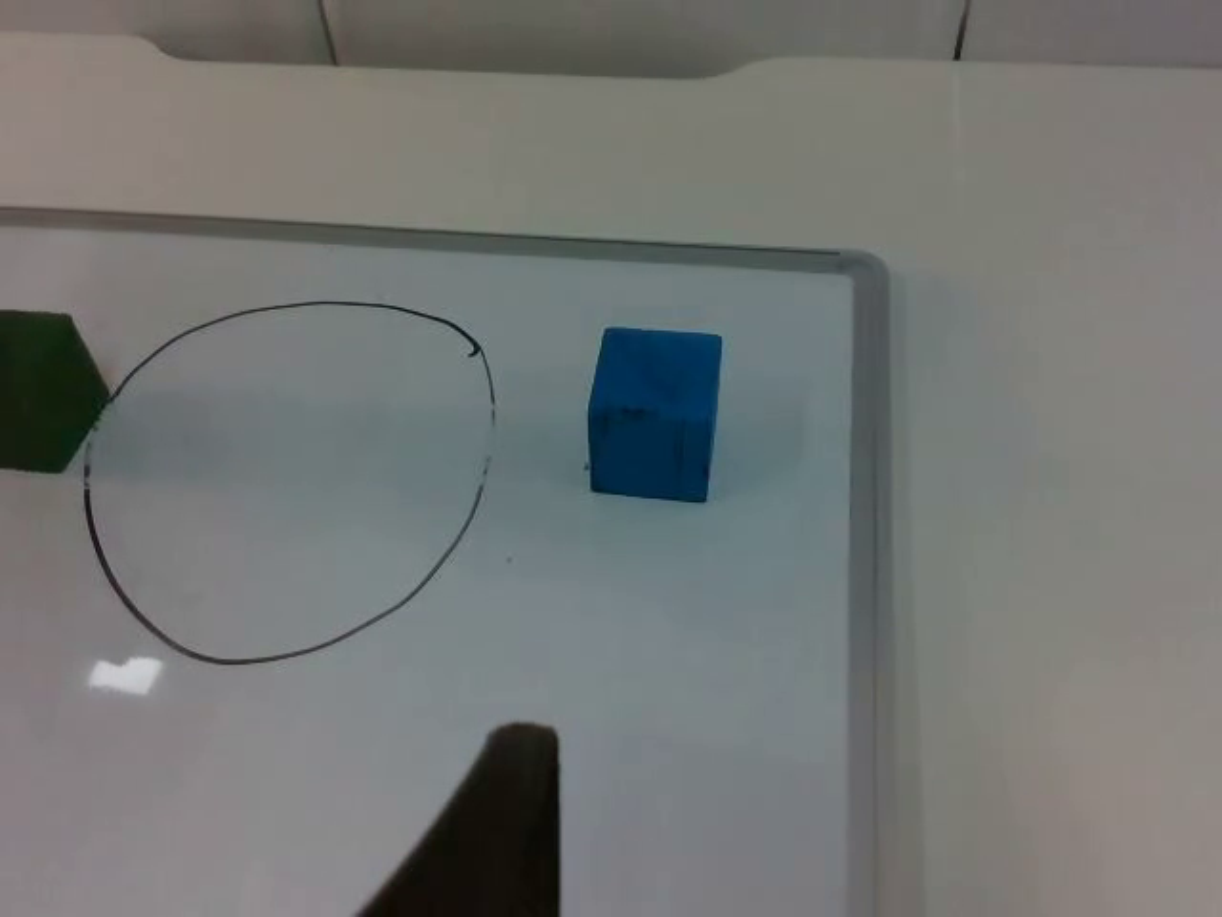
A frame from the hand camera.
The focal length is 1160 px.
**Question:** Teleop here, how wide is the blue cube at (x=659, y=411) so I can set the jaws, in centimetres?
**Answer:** 4.9 cm

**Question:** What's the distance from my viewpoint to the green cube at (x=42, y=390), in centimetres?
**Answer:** 48.3 cm

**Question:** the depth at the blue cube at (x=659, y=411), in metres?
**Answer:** 0.441 m

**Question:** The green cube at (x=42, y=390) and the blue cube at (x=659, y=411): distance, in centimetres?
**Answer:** 25.6 cm

